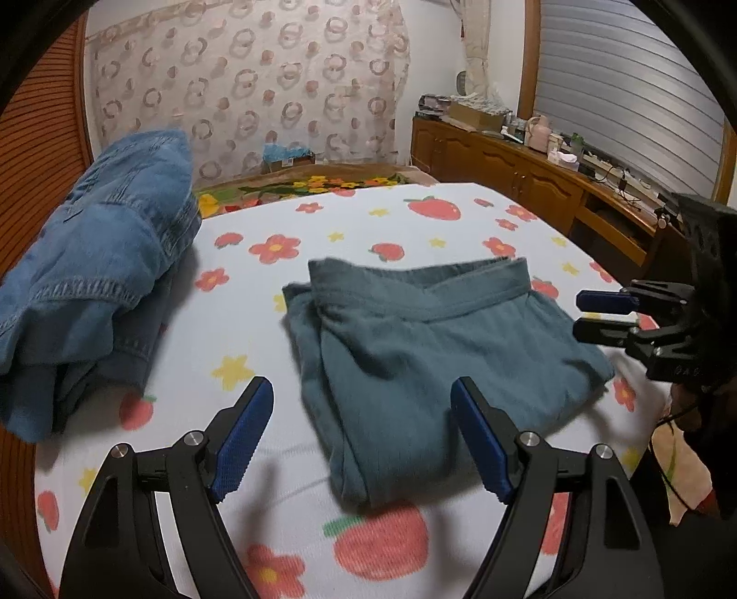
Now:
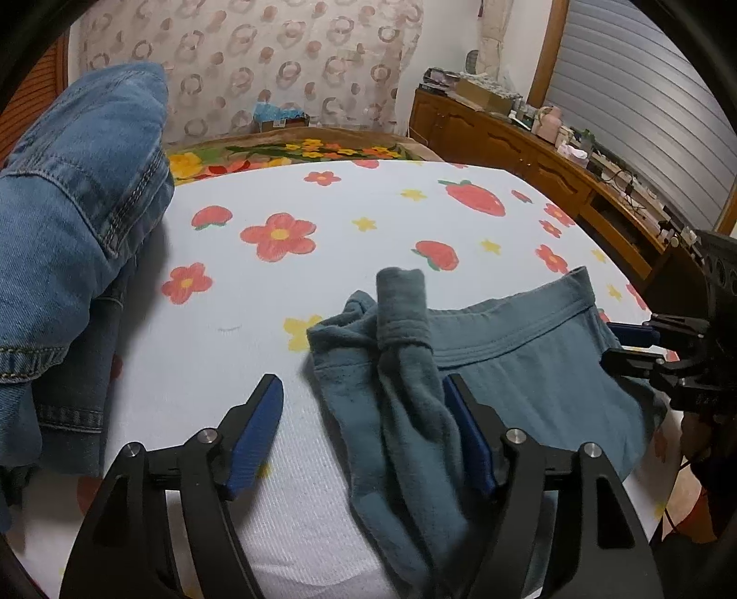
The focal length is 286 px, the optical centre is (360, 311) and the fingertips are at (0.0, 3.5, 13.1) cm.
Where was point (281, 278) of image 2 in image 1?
[274, 273]
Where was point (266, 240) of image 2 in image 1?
[266, 251]
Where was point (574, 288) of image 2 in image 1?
[505, 267]
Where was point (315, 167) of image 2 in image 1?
[304, 200]
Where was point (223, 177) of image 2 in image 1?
[236, 213]
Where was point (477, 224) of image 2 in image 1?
[430, 228]
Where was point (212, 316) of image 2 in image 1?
[230, 297]
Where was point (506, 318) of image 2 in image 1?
[426, 286]
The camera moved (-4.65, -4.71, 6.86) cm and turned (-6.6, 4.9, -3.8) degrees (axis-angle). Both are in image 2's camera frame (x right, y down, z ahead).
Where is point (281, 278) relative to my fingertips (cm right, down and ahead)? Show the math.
In image 1: (274, 273)
Lens distortion: small
Corrected for the turn = (274, 273) rotated by (6.6, -4.9, 3.8) degrees = (248, 230)
Disparity in y = 230 - 278 = -48 px
Pixels from centre = 230 - 311 = -81 px
Depth = (focal length · move down - pixels from centre · move ahead) / disparity = (286 · (-4.71) - (-81) · 6.86) / (-48) = (-1347.06 - (-555.66)) / (-48) = -791.4 / (-48) = 16.5 cm
Right of the camera ≈ -4.7 cm
Down from the camera ≈ -2.0 cm
Offset = (right, down, depth) - fingertips = (-4.7, -2.0, 16.5) - (0.0, 3.5, 13.1) = (-4.7, -5.5, 3.4) cm
If I closed now, would that point be between the fingertips? no
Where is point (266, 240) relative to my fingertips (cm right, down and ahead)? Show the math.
In image 1: (266, 251)
Lens distortion: small
Corrected for the turn = (266, 251) rotated by (6.6, -4.9, 3.8) degrees = (240, 206)
Disparity in y = 206 - 240 = -34 px
Pixels from centre = 206 - 311 = -105 px
Depth = (focal length · move down - pixels from centre · move ahead) / disparity = (286 · (-4.71) - (-105) · 6.86) / (-34) = (-1347.06 - (-720.3)) / (-34) = -626.76 / (-34) = 18.4 cm
Right of the camera ≈ -6.4 cm
Down from the camera ≈ -4.9 cm
Offset = (right, down, depth) - fingertips = (-6.4, -4.9, 18.4) - (0.0, 3.5, 13.1) = (-6.4, -8.4, 5.3) cm
If I closed now, would that point be between the fingertips? no
